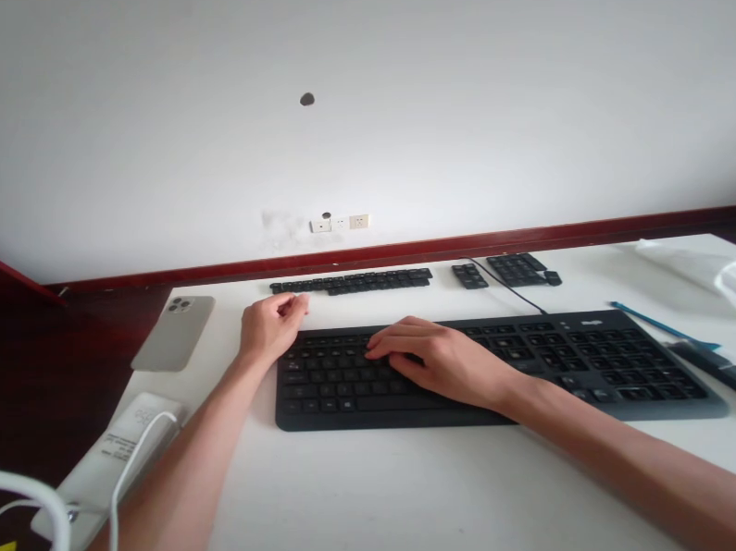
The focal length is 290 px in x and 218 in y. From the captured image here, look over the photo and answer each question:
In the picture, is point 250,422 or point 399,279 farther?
point 399,279

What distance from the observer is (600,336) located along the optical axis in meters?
0.401

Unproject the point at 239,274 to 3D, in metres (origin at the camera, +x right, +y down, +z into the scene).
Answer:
(-0.709, -0.008, 1.481)

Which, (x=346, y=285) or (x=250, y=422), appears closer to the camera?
(x=250, y=422)

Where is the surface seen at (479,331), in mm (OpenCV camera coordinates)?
(133, 92, 399)

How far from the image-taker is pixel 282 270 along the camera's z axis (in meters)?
1.468

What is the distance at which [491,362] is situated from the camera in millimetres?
305

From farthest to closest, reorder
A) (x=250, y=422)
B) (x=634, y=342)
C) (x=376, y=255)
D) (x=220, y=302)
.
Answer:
(x=376, y=255) > (x=220, y=302) > (x=634, y=342) > (x=250, y=422)

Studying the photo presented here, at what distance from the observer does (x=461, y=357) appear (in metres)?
0.295

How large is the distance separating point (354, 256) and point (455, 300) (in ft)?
3.526

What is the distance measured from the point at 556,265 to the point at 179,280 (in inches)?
64.63

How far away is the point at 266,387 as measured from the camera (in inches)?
12.54

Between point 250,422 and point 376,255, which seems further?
point 376,255

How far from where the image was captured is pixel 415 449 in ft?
0.937

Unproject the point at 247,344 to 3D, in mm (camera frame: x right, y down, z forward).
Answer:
(-147, 112, 329)

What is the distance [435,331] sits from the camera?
1.027ft

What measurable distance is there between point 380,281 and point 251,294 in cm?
21.6

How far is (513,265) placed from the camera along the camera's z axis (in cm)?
51.0

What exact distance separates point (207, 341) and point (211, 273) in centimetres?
128.3

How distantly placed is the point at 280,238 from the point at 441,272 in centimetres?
103.8

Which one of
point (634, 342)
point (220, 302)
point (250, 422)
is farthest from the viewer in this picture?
point (220, 302)

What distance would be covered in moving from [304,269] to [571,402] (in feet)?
4.289

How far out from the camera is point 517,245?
1.561 meters
